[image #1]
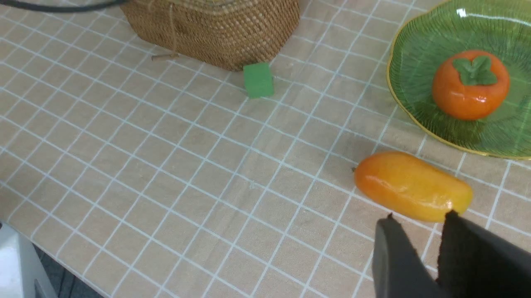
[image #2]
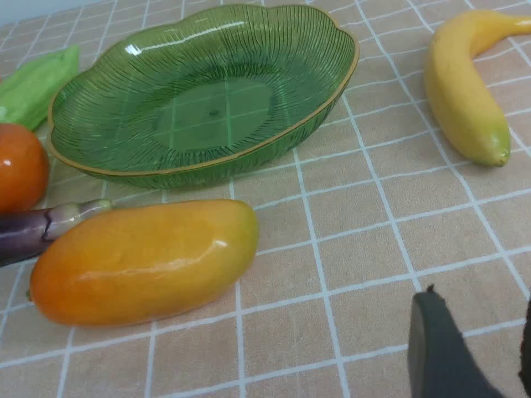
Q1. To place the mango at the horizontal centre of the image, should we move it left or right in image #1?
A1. left

